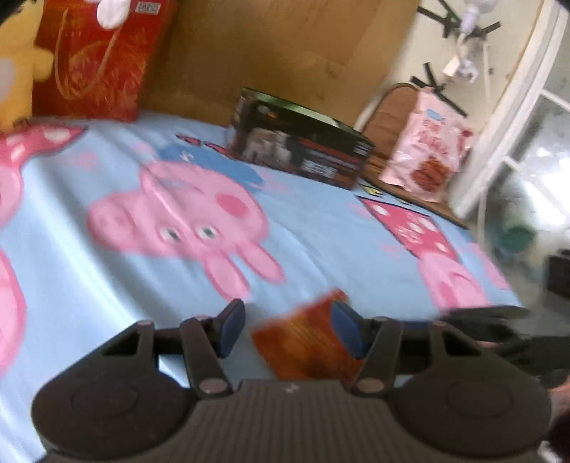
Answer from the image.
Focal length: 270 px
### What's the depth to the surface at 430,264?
32.0 centimeters

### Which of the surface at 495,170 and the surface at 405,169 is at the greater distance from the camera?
the surface at 495,170

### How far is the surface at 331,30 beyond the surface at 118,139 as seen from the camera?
10.4 centimeters

